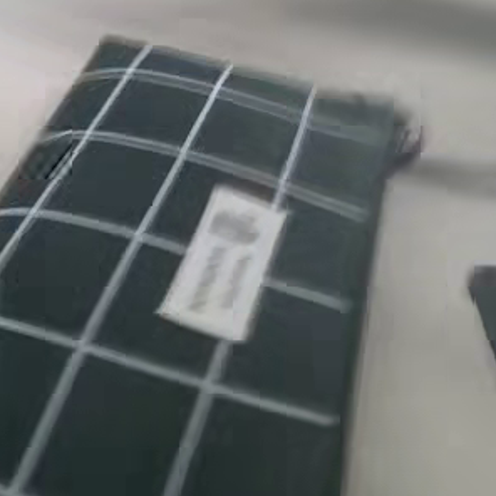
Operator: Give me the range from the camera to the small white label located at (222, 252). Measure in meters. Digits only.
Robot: 0.198
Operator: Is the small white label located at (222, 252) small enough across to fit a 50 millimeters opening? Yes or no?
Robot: yes
